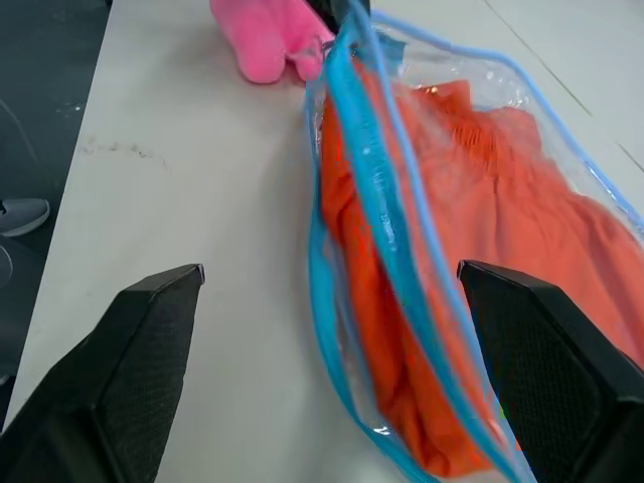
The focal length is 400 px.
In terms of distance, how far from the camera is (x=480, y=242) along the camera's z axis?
0.202 meters

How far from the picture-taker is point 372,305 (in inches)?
6.42

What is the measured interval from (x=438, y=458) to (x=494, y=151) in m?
0.187

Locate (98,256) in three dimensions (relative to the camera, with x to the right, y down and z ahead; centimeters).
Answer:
(-10.4, 0.7, 19.2)

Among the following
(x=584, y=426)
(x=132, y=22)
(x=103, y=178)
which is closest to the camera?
(x=584, y=426)

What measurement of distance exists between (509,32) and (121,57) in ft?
1.283

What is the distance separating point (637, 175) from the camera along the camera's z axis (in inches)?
11.73

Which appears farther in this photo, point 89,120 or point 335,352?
point 89,120

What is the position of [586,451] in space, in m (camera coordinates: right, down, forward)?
(0.041, 0.031, 0.059)

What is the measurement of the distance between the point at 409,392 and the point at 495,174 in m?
0.153

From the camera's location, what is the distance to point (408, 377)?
5.96 inches

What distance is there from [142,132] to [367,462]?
22.0cm

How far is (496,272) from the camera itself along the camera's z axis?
8.8 centimetres

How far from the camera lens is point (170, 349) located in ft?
0.258

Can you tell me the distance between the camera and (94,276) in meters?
0.185

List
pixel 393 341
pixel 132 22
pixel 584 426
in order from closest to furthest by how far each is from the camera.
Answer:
pixel 584 426, pixel 393 341, pixel 132 22

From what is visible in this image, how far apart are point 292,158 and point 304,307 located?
0.341 feet

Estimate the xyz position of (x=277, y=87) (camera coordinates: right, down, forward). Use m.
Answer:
(-0.027, -0.114, 0.292)

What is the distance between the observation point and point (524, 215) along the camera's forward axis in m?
0.223

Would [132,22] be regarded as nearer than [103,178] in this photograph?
No

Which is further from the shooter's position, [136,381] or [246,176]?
[246,176]

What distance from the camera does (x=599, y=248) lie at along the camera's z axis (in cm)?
22.4

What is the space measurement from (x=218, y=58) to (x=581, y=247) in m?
0.277
